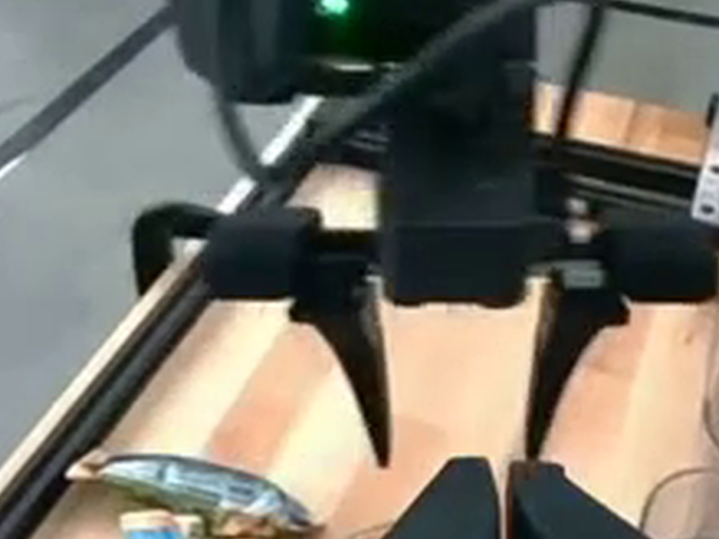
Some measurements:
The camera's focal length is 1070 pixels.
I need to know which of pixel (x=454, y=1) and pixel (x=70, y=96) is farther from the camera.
pixel (x=70, y=96)

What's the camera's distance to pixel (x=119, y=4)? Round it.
9 feet

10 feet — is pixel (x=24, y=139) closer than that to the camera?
yes

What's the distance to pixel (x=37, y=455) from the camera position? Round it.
2 feet

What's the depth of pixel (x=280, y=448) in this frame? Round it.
2 feet

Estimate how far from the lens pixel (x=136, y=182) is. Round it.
7 feet

